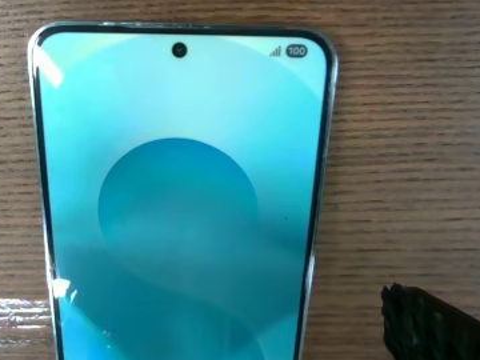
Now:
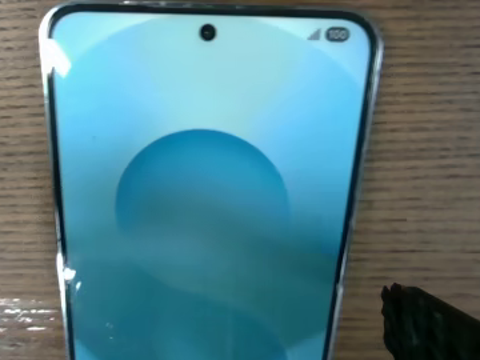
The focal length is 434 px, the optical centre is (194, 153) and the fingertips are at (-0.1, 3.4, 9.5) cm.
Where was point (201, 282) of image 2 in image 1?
[180, 280]
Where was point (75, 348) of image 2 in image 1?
[63, 346]
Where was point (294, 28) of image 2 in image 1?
[257, 46]
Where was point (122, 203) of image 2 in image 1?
[104, 206]
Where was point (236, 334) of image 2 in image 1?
[214, 327]
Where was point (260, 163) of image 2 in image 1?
[231, 168]
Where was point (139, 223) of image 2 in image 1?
[121, 224]
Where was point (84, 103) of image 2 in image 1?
[69, 114]
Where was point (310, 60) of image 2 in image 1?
[272, 75]
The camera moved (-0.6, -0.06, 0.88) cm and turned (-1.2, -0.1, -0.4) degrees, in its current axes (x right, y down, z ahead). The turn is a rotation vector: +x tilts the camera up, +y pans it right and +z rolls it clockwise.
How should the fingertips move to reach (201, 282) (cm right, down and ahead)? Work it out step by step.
Match in image 1: (180, 280)
Lens distortion: small
Without the rotation = (180, 280) rotated by (1.2, 0.1, 0.4) degrees = (180, 270)
Parallax in x = 180 − 201 = -21 px
Pixels from centre = 180 − 194 = -14 px
Depth = (focal length × move right − pixels from centre × move ahead) ÷ parallax = (434 × (-0.6) − (-14) × 0.88) ÷ (-21) = (-260.4 − (-12.32)) ÷ (-21) = -248.08 ÷ (-21) = 11.8 cm
Right of the camera = (x − centre x) × depth ÷ focal length = (201 − 194) × 11.8 ÷ 434 = 0.2 cm
Down from the camera = (y − centre y) × depth ÷ focal length = (282 − 153) × 11.8 ÷ 434 = 3.5 cm
Offset = (right, down, depth) − fingertips = (0.2, 3.5, 11.8) − (-0.1, 3.4, 9.5) = (0.3, 0.1, 2.3) cm
Would closing now pinch that exact spot? no
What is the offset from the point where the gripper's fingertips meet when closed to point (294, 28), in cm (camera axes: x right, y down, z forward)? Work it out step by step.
Match in image 1: (257, 46)
Lens distortion: small
Without the rotation = (257, 46) rotated by (1.2, 0.1, 0.4) degrees = (259, 37)
Parallax in x = 259 − 294 = -35 px
Pixels from centre = 259 − 194 = 65 px
Depth = (focal length × move right − pixels from centre × move ahead) ÷ parallax = (434 × (-0.6) − 65 × 0.88) ÷ (-35) = (-260.4 − 57.2) ÷ (-35) = -317.6 ÷ (-35) = 9.1 cm
Right of the camera = (x − centre x) × depth ÷ focal length = (294 − 194) × 9.1 ÷ 434 = 2.1 cm
Down from the camera = (y − centre y) × depth ÷ focal length = (28 − 153) × 9.1 ÷ 434 = -2.6 cm
Offset = (right, down, depth) − fingertips = (2.1, -2.6, 9.1) − (-0.1, 3.4, 9.5) = (2.2, -6.0, -0.4) cm
Would closing now pinch that exact spot? no
